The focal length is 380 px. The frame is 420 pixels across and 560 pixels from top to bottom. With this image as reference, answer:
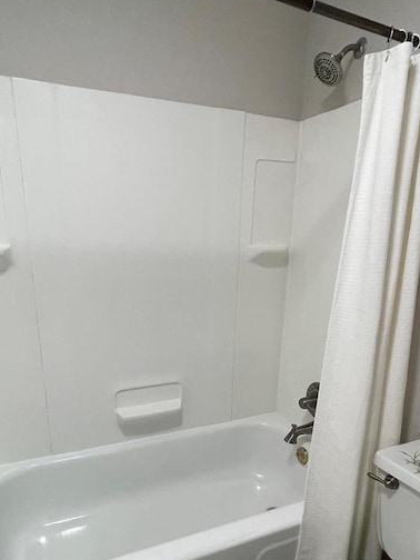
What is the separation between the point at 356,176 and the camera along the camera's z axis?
1.19 m

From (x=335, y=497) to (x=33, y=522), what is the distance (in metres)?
1.27

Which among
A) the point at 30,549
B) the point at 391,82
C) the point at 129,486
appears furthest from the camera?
the point at 129,486

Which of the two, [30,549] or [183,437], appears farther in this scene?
[183,437]

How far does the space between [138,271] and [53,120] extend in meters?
0.63

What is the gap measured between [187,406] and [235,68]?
5.06ft

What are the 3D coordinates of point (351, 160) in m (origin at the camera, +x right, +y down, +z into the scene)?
(0.57, -0.46, 1.62)

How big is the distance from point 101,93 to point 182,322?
0.97m

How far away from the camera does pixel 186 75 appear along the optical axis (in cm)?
171

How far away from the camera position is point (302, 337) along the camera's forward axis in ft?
6.21

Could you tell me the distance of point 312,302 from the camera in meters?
1.83

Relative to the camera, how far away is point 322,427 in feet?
3.93

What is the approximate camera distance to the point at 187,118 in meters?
1.71

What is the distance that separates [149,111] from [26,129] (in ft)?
1.54

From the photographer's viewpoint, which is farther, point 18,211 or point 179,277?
point 179,277

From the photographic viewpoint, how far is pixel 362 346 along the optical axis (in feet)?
3.70

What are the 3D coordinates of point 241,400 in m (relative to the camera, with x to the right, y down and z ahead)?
(0.17, 0.67, 2.00)

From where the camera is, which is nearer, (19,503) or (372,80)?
(372,80)

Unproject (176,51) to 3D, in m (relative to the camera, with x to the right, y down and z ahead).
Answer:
(-0.13, -0.88, 1.69)

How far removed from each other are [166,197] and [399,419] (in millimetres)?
1251

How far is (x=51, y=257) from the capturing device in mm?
1564

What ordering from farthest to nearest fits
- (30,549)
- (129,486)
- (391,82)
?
1. (129,486)
2. (30,549)
3. (391,82)

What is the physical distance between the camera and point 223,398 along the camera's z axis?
6.41 ft
